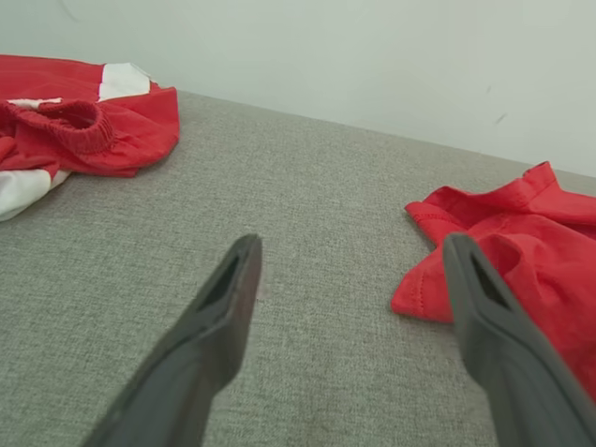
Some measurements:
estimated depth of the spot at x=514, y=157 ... 615 mm
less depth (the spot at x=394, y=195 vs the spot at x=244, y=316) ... The spot at x=244, y=316
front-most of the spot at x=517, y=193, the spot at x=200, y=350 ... The spot at x=200, y=350
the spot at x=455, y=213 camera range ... 279 mm
